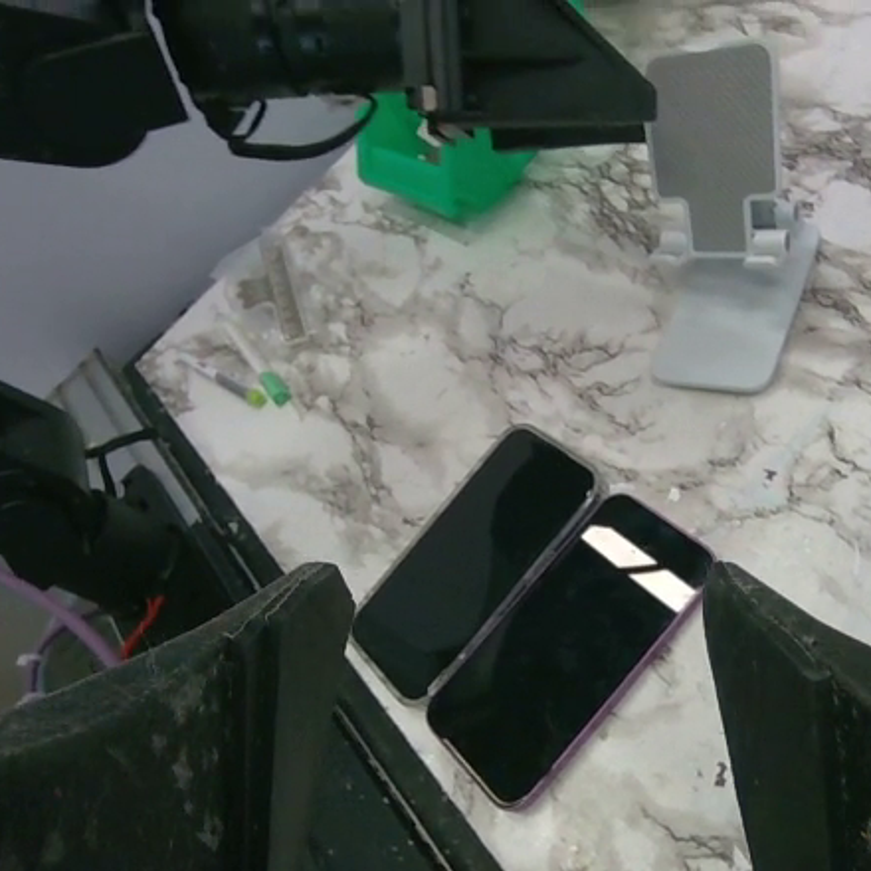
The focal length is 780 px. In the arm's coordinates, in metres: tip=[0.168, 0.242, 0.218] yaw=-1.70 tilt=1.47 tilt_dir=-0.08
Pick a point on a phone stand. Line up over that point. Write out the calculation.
Phone stand: pixel (739, 248)
Where the gripper would land: (745, 793)
Error right in the image ≈ 0.043 m
Error up in the image ≈ 0.237 m
Image right, in the arm's axes = (cos(yaw), sin(yaw)) = (cos(-1.70), sin(-1.70)) = (-0.129, -0.992)
Image up, in the arm's axes = (-sin(yaw), cos(yaw)) = (0.992, -0.129)
Move = error right × image right + error up × image up = 0.043 × (-0.129, -0.992) + 0.237 × (0.992, -0.129) = (0.230, -0.073) m
New position = tip + move = (0.168, 0.242) + (0.230, -0.073) = (0.398, 0.169) m
Length of the move = √(0.230² + (-0.073)²) = 0.241 m
Lined up before moving (within 0.02 m)? 0.241 ≥ 0.02, so no
